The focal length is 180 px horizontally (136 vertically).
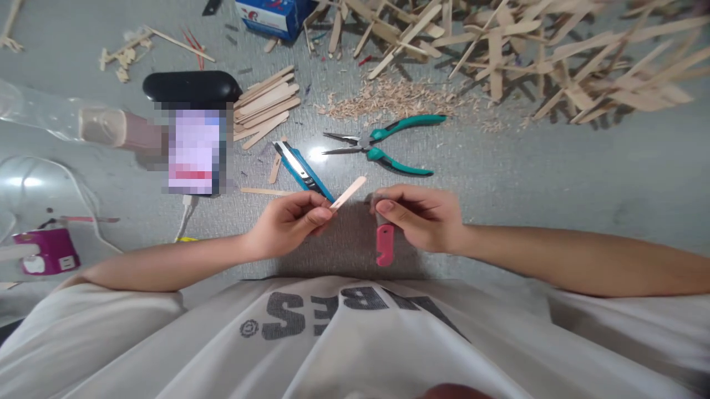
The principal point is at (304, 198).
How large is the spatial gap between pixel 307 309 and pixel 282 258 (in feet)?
0.344

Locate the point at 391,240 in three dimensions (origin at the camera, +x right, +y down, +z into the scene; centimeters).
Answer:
(10.6, 6.7, 21.6)

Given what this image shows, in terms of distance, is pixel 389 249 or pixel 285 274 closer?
pixel 389 249

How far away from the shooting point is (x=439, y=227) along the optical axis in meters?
0.173

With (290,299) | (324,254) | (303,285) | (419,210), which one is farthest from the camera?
(324,254)

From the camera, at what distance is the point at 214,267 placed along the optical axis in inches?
8.56

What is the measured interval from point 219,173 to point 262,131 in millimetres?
105

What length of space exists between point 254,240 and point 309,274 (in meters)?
0.143

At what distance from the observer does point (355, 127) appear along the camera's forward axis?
24.6cm

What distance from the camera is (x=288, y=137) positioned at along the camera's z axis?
25.5cm

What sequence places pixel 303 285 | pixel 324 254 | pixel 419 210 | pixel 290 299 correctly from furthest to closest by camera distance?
pixel 324 254
pixel 303 285
pixel 290 299
pixel 419 210

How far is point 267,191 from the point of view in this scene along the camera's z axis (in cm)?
27.1

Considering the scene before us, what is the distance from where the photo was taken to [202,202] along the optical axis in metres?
0.283

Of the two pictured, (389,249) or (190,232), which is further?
(190,232)

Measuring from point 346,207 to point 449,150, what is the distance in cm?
17.1

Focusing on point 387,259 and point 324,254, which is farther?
point 324,254

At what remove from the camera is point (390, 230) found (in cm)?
20.8

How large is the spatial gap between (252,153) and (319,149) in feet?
0.322

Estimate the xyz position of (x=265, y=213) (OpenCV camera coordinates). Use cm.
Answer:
(-4.3, 2.2, 20.3)

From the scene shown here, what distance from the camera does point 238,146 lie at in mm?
265

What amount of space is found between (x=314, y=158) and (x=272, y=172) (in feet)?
0.217

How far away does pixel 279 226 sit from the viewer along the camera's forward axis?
19.4cm

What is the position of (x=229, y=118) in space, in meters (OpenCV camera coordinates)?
(-0.113, -0.166, 0.275)
